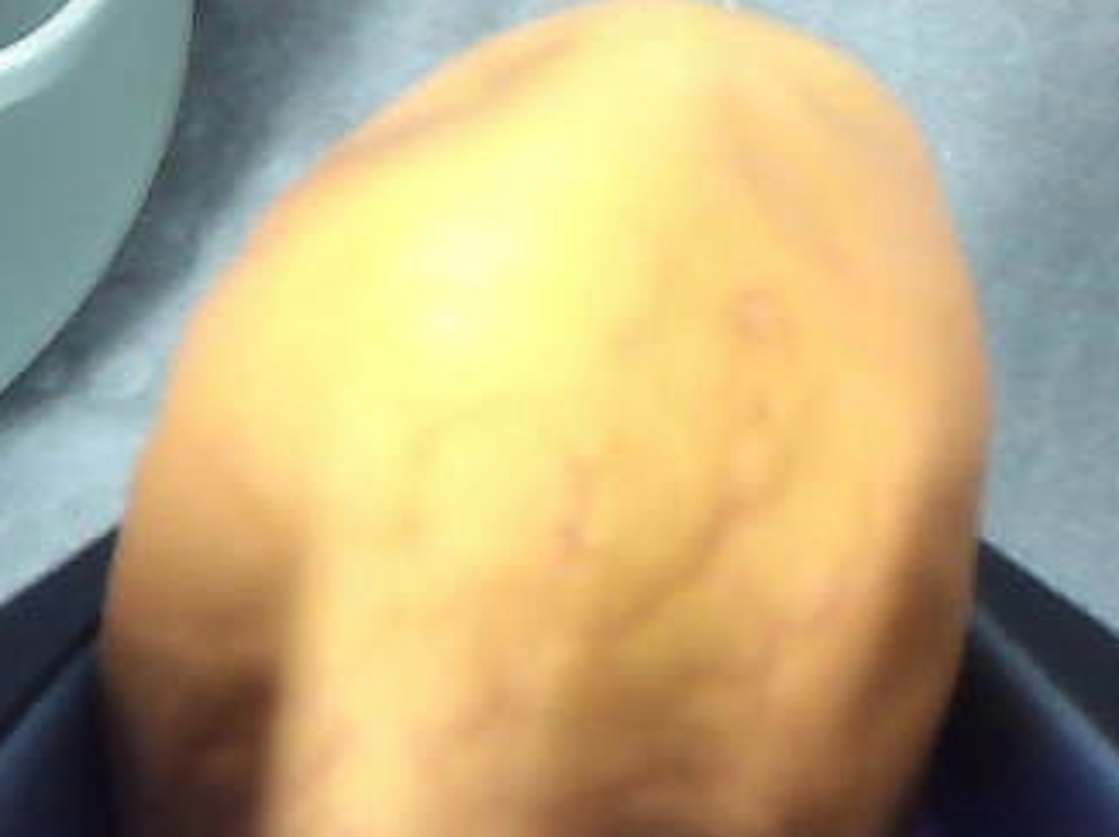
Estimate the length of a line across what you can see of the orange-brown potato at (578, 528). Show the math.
Actual size: about 5.9 cm
Endpoints: (125, 528), (976, 528)
Size in pixels = 976 - 125 = 851 px
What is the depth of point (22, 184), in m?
0.307
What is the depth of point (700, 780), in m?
0.094
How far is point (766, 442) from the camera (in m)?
0.094
